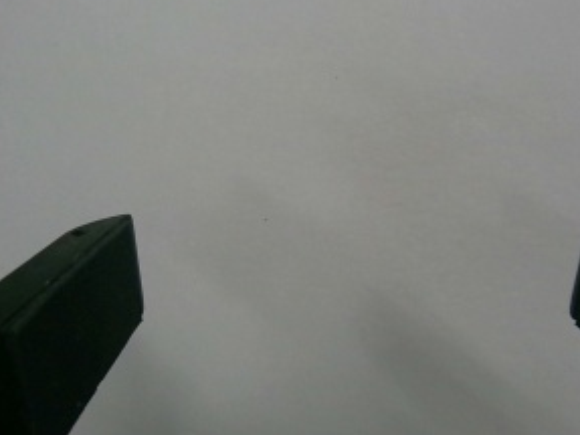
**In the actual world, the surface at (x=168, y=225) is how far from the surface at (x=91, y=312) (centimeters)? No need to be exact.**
11

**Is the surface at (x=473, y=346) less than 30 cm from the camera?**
Yes

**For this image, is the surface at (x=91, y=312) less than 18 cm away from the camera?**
Yes

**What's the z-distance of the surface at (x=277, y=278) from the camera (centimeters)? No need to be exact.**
17

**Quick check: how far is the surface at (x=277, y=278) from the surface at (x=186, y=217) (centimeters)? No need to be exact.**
5

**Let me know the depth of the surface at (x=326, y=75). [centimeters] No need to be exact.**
20

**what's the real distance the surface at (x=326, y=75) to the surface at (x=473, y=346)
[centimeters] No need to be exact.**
13

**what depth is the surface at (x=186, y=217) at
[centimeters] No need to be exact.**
18

